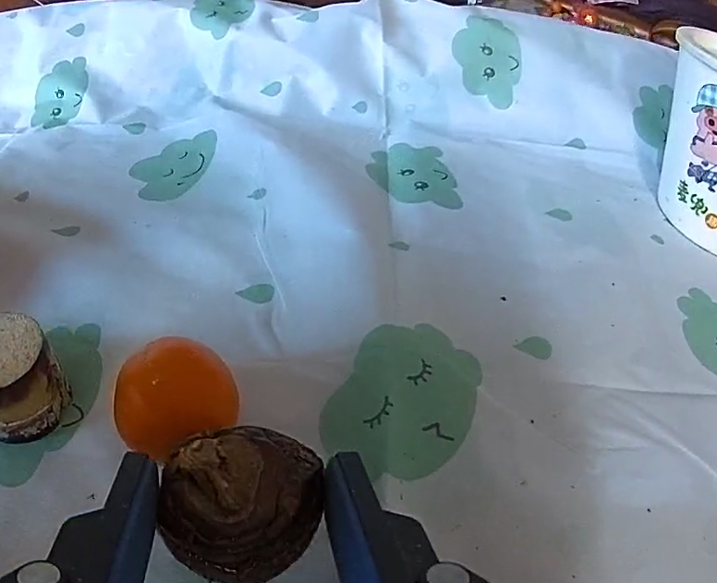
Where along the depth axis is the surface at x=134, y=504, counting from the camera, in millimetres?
about 90mm
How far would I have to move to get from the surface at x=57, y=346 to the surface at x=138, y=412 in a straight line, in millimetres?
about 66mm
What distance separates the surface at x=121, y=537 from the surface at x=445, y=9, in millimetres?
about 351mm
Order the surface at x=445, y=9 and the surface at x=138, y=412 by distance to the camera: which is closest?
the surface at x=138, y=412
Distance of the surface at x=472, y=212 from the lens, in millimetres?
about 255mm
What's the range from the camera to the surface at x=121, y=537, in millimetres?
about 80mm
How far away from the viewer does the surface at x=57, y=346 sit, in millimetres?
about 178mm
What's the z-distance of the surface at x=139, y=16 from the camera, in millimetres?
about 336mm
